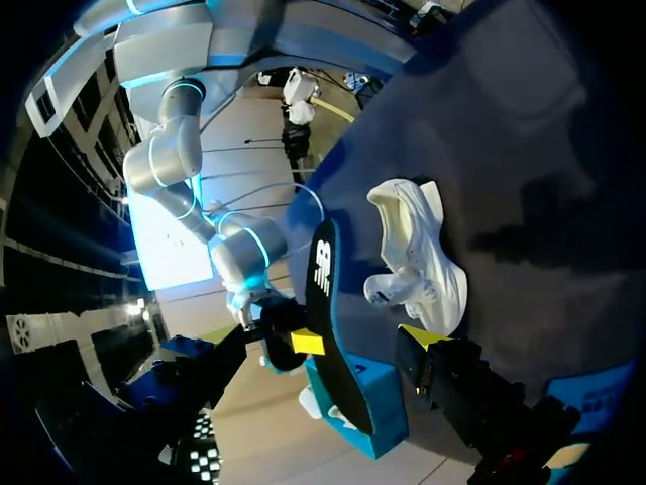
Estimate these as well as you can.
Query: Note to self: check how much farther point x=313, y=114 is from the camera than point x=296, y=340. Give it in metres.
Result: About 1.820 meters
Query: What's farther from the viewpoint: point x=201, y=271 or point x=273, y=123?
Result: Point x=273, y=123
Query: Find the depth of point x=230, y=222. Give it in metres.
Result: About 0.564 meters
Query: what depth is point x=321, y=299 at
Give it in metres.
Result: About 0.207 meters
